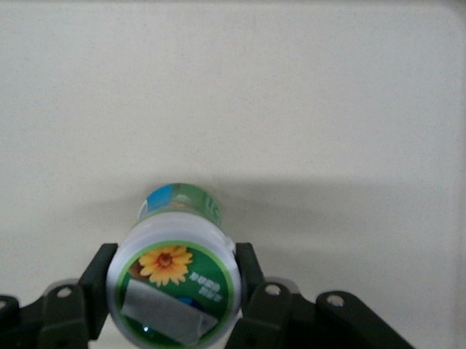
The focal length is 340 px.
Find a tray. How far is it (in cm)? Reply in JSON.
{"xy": [313, 103], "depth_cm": 21.1}
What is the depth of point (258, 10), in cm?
20.7
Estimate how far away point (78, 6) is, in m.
0.207
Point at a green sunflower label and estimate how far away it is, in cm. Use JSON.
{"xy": [174, 287], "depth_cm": 12.9}
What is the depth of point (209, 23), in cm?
20.7
